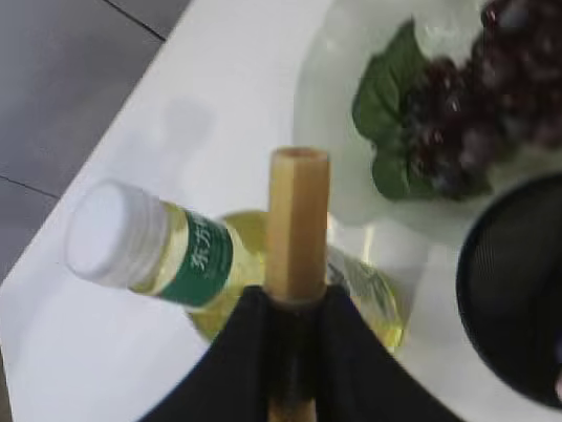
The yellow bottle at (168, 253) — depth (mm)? 208 millimetres
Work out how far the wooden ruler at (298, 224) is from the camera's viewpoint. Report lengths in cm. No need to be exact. 10 centimetres
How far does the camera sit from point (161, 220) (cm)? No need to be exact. 21 centimetres
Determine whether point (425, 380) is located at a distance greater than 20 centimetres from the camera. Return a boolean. true
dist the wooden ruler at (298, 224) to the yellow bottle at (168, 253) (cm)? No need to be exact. 12 centimetres
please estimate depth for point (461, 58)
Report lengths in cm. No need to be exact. 36 centimetres
